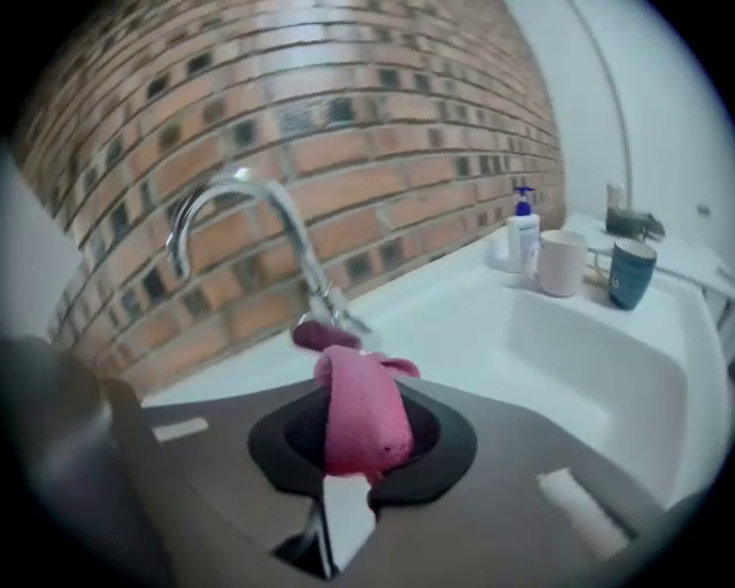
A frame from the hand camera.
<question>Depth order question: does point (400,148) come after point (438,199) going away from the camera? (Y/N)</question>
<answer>N</answer>
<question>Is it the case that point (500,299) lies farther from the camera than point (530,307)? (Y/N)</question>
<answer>Y</answer>
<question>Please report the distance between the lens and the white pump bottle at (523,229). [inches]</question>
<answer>10</answer>
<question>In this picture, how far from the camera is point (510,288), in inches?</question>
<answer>10</answer>
